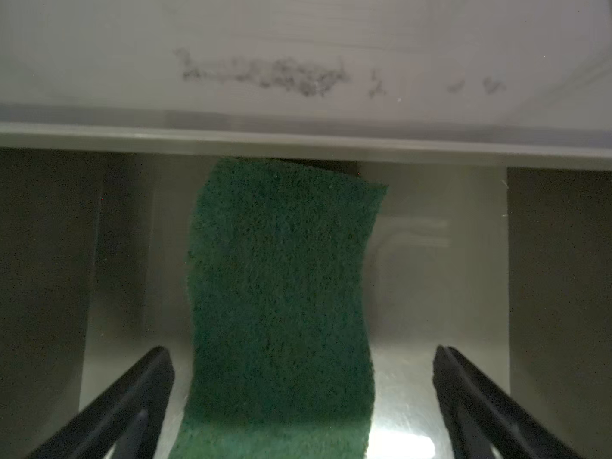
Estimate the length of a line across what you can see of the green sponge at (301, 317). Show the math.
Real span ≈ 6.4 cm
Opposite edges: (191, 307), (365, 323)
Span in pixels = √((365 − 191)² + (323 − 307)²) = 175 px
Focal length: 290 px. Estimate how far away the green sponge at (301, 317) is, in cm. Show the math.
Distance = focal length × real span ÷ span in pixels = 290 × 6.4 ÷ 175 = 10.6 cm
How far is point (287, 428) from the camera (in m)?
0.102
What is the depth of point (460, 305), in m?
0.133
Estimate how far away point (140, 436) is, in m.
0.081
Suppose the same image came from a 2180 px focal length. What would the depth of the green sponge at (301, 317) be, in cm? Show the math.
Distance = focal length × real span ÷ span in pixels = 2180 × 6.4 ÷ 175 = 79.7 cm
